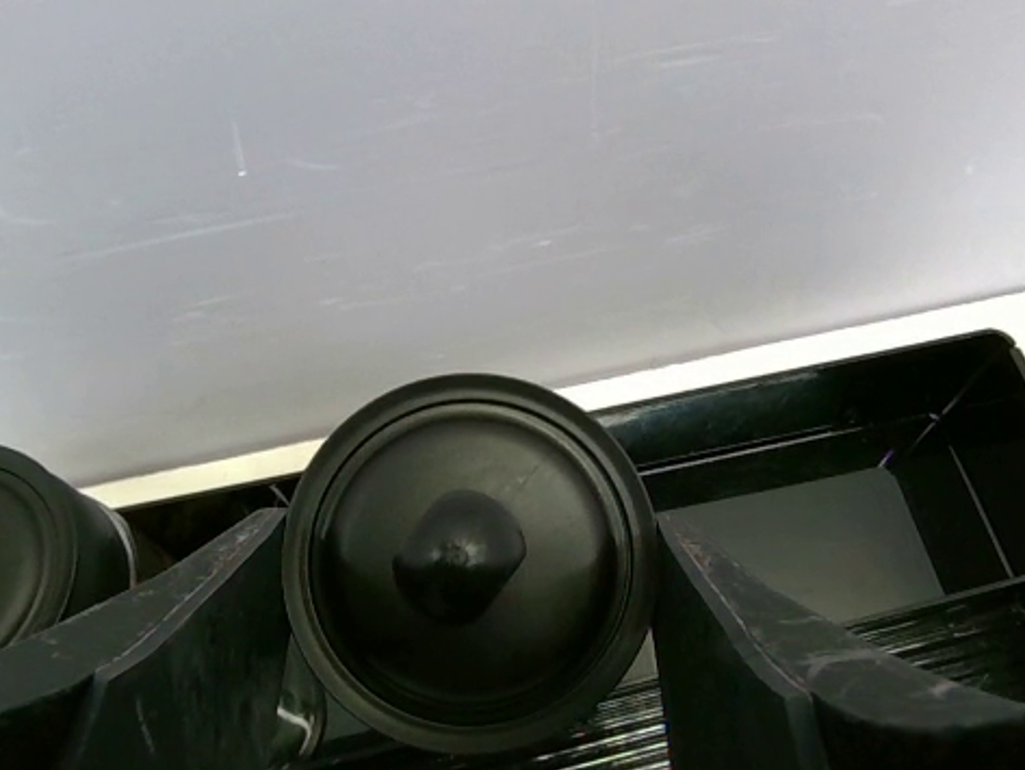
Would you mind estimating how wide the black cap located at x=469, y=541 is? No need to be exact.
6 centimeters
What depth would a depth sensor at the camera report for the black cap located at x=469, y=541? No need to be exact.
12 centimeters
